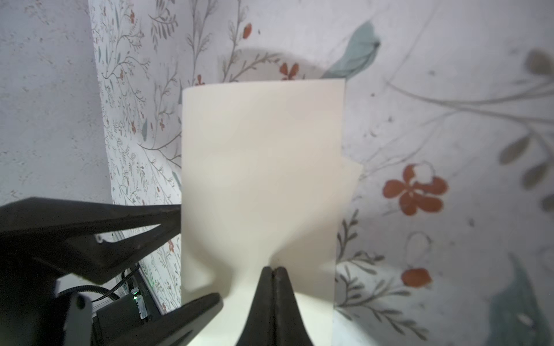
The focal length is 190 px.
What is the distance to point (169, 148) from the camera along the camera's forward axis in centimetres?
19.8

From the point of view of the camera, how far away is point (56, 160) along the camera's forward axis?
44.0cm

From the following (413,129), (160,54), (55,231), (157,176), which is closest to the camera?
(413,129)

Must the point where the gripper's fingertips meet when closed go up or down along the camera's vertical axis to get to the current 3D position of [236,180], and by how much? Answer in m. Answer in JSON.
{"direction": "up", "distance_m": 0.044}

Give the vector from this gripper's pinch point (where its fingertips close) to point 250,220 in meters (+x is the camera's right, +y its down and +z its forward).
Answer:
(-0.012, -0.025, 0.006)

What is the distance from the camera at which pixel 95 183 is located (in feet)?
1.65

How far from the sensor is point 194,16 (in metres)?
0.14

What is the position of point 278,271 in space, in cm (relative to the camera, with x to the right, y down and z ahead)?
(0.1, 4.4, 8.8)

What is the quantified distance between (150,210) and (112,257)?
0.151 feet

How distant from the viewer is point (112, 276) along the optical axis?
126 millimetres

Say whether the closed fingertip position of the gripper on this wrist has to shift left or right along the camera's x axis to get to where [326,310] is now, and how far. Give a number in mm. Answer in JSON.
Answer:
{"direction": "right", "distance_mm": 25}

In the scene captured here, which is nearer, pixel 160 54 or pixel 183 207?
pixel 183 207

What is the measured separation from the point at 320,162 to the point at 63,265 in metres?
0.14

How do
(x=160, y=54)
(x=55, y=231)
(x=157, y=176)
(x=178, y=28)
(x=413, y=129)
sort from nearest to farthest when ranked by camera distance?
(x=413, y=129) → (x=55, y=231) → (x=178, y=28) → (x=160, y=54) → (x=157, y=176)

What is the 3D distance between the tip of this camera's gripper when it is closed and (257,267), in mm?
11

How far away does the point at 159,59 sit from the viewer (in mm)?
185

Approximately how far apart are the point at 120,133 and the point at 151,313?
285 millimetres

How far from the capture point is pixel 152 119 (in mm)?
219

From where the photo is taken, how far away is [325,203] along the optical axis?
86 millimetres

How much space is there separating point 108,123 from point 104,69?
0.09 meters

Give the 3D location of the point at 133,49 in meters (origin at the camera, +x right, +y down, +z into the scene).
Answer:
(-0.172, -0.134, 0.232)

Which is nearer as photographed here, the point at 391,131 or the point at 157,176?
the point at 391,131

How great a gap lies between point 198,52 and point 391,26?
0.416 feet

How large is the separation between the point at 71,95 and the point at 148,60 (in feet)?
1.30

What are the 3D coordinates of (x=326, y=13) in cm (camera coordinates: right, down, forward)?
(2.0, -5.7, 7.6)

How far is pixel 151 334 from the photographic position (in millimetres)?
74

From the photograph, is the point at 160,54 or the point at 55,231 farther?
the point at 160,54
